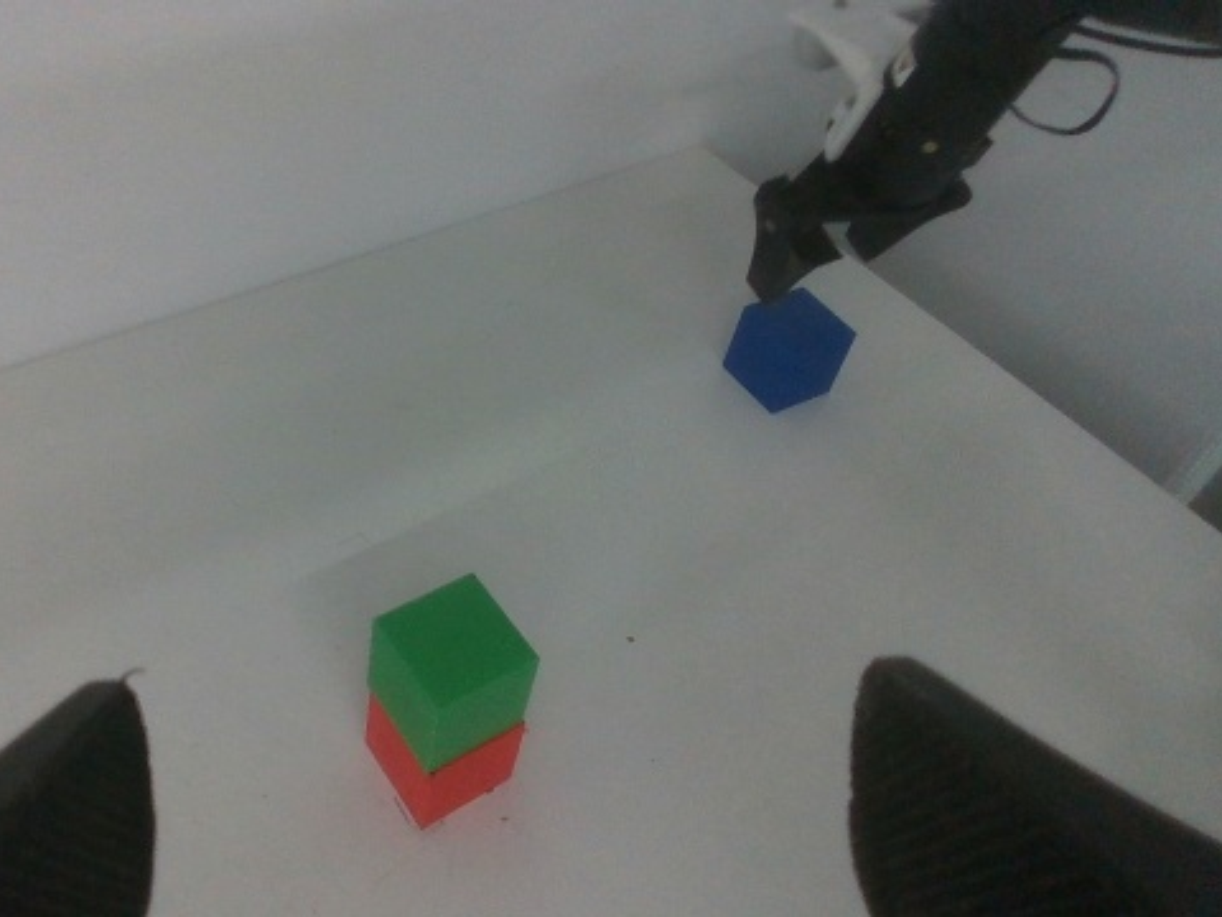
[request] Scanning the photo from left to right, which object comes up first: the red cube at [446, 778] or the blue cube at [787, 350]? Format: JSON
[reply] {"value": "the red cube"}
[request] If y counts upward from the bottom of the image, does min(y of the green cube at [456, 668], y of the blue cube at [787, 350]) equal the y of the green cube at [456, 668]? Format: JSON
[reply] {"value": "yes"}
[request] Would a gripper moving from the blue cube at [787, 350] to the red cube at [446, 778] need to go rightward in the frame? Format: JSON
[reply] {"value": "no"}
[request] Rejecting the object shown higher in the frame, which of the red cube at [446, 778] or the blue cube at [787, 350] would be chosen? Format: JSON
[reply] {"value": "the red cube"}
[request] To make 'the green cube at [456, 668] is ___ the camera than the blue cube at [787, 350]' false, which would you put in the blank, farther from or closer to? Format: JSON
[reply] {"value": "farther from"}
